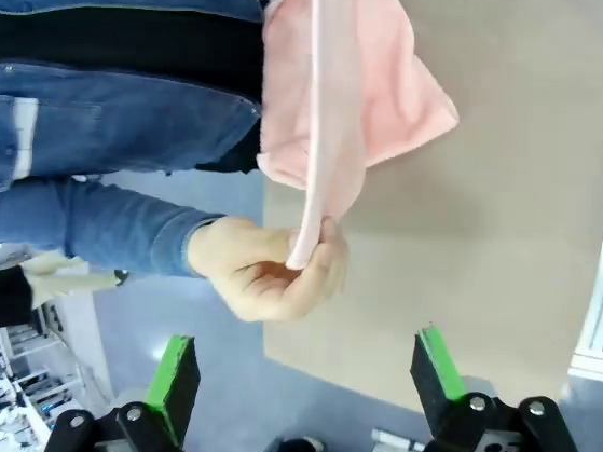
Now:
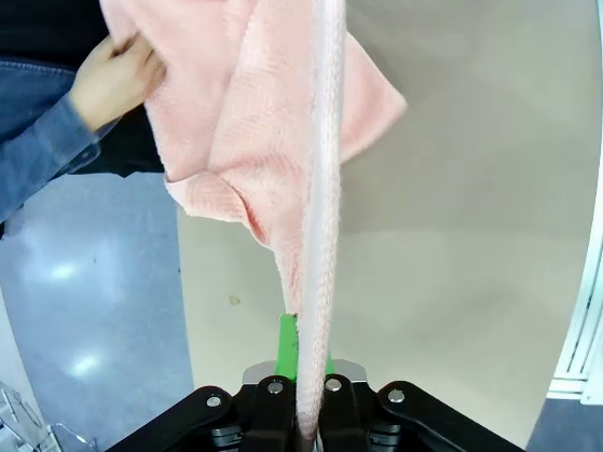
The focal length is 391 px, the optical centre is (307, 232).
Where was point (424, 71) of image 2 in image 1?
[462, 62]
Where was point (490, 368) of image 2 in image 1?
[520, 325]
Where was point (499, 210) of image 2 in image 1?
[526, 178]
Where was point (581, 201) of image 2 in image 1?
[599, 171]
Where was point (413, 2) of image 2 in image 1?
[453, 7]
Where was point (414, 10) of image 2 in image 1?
[454, 13]
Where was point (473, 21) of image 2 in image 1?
[501, 20]
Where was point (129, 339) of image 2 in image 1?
[210, 320]
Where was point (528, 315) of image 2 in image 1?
[553, 275]
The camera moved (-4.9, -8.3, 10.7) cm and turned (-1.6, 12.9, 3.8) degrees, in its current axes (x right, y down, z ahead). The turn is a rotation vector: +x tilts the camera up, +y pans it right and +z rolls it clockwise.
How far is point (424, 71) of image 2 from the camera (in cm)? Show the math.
Match in image 1: (462, 62)
Lens distortion: too large to triangulate
Estimated depth ~ 43.4 cm
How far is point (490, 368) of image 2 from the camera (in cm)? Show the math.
Match in image 1: (520, 325)
Lens distortion: too large to triangulate
Estimated depth ~ 49.0 cm
